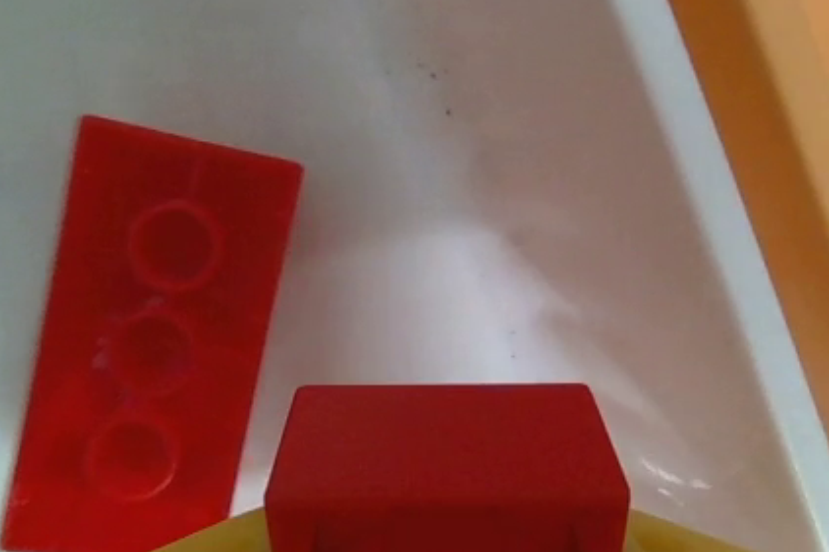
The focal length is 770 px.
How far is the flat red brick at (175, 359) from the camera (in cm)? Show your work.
Actual size ~ 3.1 cm
Opposite edges: (40, 331), (257, 377)
Size in pixels = sqrt((257 - 40)**2 + (377 - 331)**2) = 222 px
Distance = focal length * actual size / size in pixels = 770 * 3.1 / 222 = 10.8 cm
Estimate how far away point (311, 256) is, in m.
0.135
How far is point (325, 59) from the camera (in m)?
0.131
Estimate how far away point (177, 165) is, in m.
0.107
